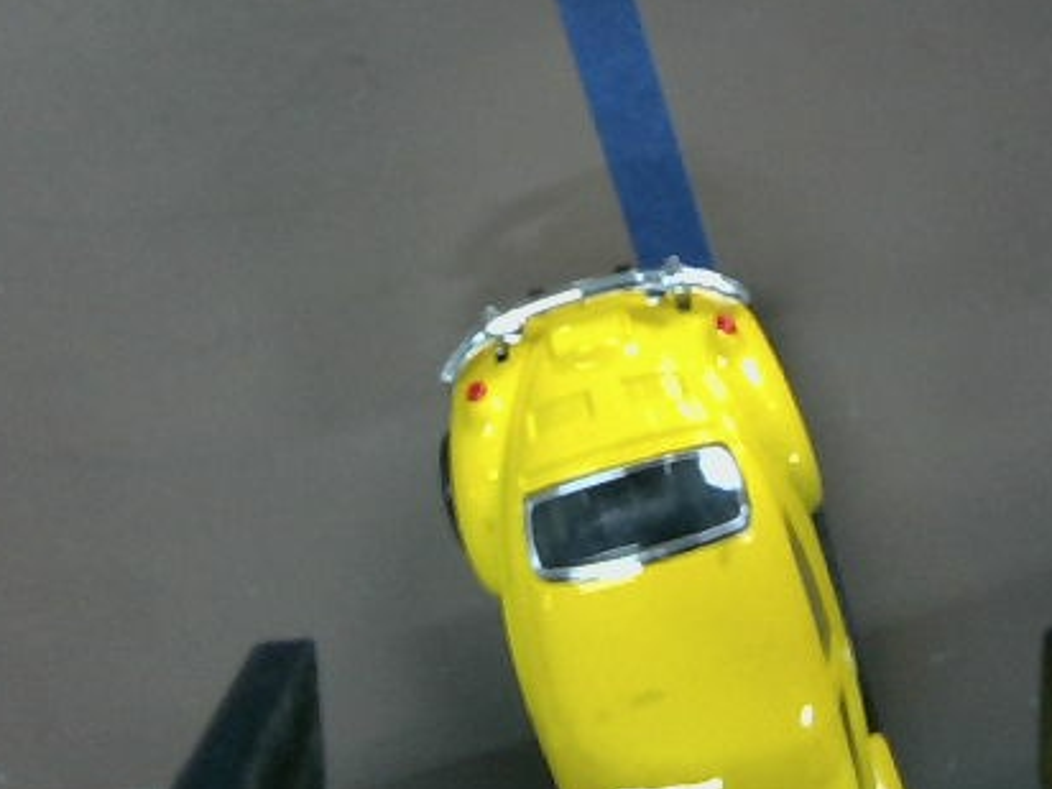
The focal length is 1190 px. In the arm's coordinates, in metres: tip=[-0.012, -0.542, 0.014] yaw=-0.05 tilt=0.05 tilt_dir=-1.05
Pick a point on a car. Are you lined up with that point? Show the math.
Car: at (654, 616)
Going straight down, the gripper lands at: (672, 659)
Error right in the image ≈ -0.004 m
Error up in the image ≈ 0.018 m
Image right, in the arm's axes = (cos(yaw), sin(yaw)) = (cos(-0.05), sin(-0.05)) = (0.999, -0.050)
Image up, in the arm's axes = (-sin(yaw), cos(yaw)) = (0.050, 0.999)
Move = error right · image right + error up · image up = -0.004 · (0.999, -0.050) + 0.018 · (0.050, 0.999) = (-0.003, 0.018) m
New position = tip + move = (-0.012, -0.542) + (-0.003, 0.018) = (-0.015, -0.524) m
Distance to move = √((-0.003)² + 0.018²) = 0.018 m
Lined up (within 0.02 m)? 0.018 < 0.02, so yes
